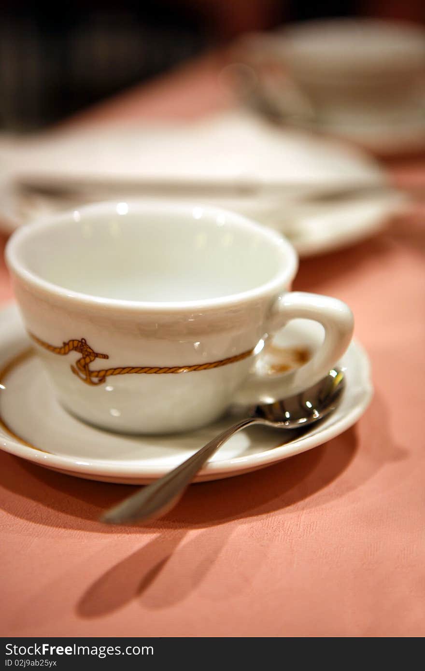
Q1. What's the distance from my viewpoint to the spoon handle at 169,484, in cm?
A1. Along the camera's viewing axis, the spoon handle at 169,484 is 26.8 cm out.

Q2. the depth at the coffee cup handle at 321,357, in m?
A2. The range from the camera to the coffee cup handle at 321,357 is 0.315 m.

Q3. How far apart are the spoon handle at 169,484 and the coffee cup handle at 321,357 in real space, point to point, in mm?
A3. The Euclidean distance from the spoon handle at 169,484 to the coffee cup handle at 321,357 measures 74 mm.

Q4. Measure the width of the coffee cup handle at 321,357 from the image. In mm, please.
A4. The coffee cup handle at 321,357 is approximately 24 mm in width.

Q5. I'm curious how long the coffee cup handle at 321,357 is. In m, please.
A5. The true length of the coffee cup handle at 321,357, not its pixel size, is 0.041 m.

